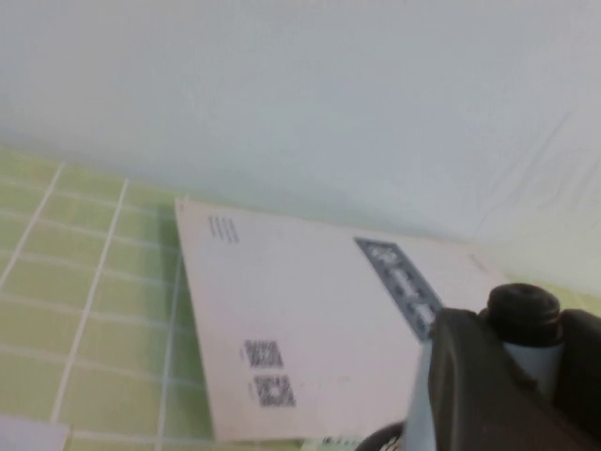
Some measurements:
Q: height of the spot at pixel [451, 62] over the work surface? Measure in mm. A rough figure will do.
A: 153 mm
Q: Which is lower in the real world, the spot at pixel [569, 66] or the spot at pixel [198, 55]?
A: the spot at pixel [198, 55]
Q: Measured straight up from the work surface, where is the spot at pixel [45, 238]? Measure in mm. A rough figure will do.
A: 0 mm
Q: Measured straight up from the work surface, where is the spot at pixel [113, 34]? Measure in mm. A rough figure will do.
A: 108 mm
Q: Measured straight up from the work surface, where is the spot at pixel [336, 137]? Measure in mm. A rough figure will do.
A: 72 mm
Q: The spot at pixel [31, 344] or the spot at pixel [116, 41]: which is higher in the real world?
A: the spot at pixel [116, 41]
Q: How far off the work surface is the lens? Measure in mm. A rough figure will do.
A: 230 mm
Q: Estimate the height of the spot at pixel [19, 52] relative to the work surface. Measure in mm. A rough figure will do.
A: 77 mm
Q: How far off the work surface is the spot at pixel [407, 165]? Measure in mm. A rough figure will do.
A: 63 mm
